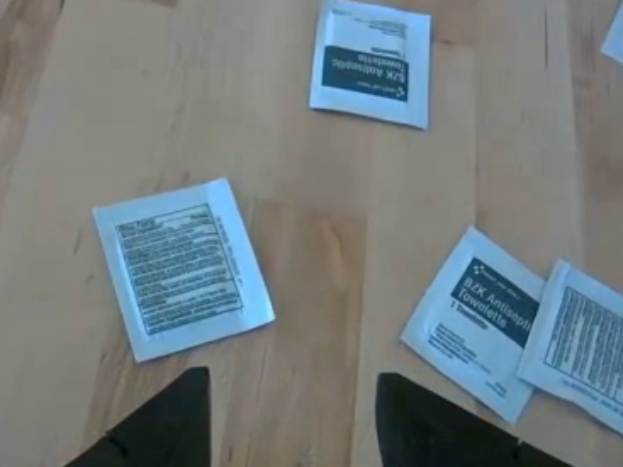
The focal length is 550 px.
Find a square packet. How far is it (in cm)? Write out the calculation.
Pixel: (184, 267)
Edge pixels: (162, 193), (206, 341)
Size in the image = sqrt((206 - 162)**2 + (341 - 193)**2) = 154 px
Real size ~ 5.6 cm
Depth = focal length * real size / size in the image = 550 * 5.6 / 154 = 20.0 cm
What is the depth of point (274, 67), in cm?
22.2
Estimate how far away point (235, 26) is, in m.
0.226
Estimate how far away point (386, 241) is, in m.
0.206
